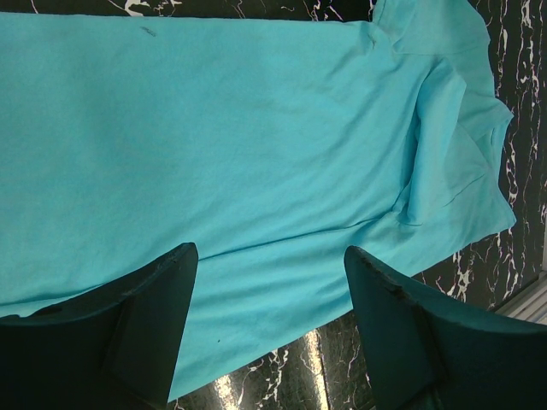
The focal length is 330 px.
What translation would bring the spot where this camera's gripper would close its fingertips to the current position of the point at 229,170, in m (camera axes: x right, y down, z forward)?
(-0.036, -0.051, 0.132)

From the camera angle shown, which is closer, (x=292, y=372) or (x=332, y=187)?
(x=332, y=187)

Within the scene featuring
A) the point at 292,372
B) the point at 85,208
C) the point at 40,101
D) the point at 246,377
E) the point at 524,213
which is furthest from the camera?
the point at 524,213

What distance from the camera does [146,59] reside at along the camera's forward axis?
23.5 cm

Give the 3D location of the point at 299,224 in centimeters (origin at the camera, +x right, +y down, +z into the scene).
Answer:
(2.4, 1.6, 32.5)

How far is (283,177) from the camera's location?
0.31m

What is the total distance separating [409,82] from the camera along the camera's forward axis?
365 millimetres

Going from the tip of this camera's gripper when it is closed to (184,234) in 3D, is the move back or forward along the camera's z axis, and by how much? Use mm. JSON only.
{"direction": "forward", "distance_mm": 122}

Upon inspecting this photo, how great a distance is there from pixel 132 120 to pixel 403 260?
0.34 meters

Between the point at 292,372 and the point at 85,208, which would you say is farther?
the point at 292,372

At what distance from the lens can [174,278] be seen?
0.12m

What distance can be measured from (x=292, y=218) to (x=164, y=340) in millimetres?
223

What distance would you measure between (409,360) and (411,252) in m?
0.36

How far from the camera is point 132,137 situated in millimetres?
240

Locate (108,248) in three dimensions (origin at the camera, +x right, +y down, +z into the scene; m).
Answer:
(-0.123, 0.030, 0.245)

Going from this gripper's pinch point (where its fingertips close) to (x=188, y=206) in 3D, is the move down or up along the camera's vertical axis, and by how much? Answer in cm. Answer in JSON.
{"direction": "up", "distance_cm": 2.1}

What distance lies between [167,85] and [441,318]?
23.8 centimetres

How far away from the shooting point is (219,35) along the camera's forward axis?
0.841 ft

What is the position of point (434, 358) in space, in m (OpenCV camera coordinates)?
(0.033, 0.031, 0.069)

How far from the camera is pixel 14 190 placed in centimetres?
21.1

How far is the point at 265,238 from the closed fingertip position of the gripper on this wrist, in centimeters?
16.1

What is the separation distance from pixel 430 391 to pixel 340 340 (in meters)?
0.34

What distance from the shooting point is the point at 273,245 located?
31.3 cm

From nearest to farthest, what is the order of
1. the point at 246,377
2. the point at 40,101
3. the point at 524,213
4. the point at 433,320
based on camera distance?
the point at 433,320 < the point at 40,101 < the point at 246,377 < the point at 524,213

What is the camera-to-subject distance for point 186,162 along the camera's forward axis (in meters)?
0.26

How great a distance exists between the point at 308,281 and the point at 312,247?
36 mm

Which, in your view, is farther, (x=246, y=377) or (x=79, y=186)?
(x=246, y=377)
